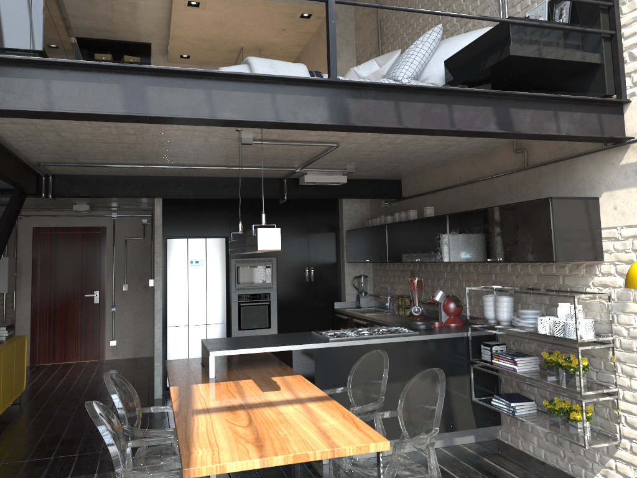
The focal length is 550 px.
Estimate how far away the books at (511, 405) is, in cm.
422.7
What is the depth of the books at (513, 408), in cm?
422.4
